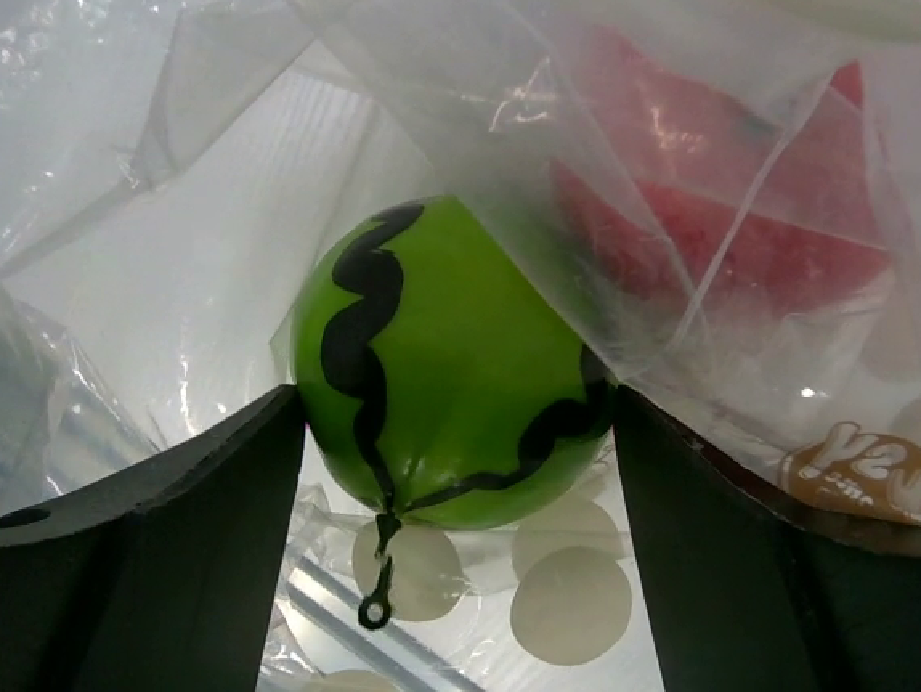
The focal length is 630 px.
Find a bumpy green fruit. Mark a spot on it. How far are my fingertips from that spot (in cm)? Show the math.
Where the fingertips would meet: at (460, 397), depth ≈ 14.9 cm
Bumpy green fruit: at (461, 403), depth ≈ 12.2 cm
Ahead = object depth - fingertip depth = 12.2 - 14.9 = -2.7 cm
Right of the fingertips ≈ 0.1 cm
Down from the fingertips ≈ -0.2 cm
Total distance = √(ahead² + right² + down²) = √((-2.7)² + 0.1² + (-0.2)²) = 2.7 cm
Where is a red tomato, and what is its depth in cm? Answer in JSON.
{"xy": [689, 145], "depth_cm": 16.9}
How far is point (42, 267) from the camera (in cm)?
25.0
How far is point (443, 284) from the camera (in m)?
0.127
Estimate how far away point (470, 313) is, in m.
0.125
